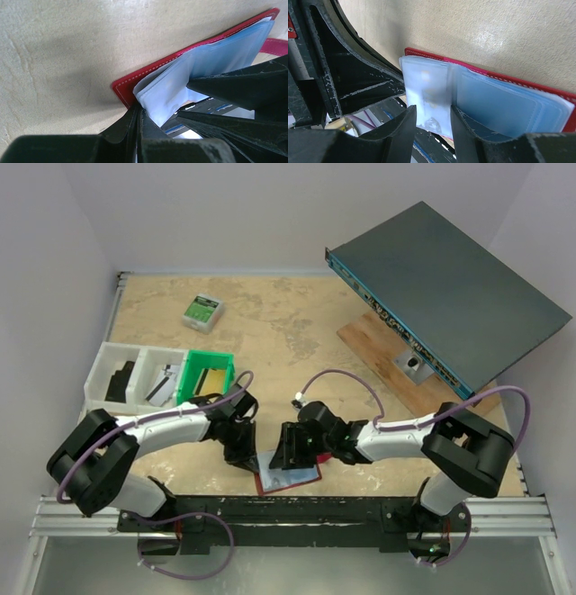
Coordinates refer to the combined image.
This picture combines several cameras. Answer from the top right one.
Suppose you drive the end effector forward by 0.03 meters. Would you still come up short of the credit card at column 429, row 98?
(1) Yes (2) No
(2) No

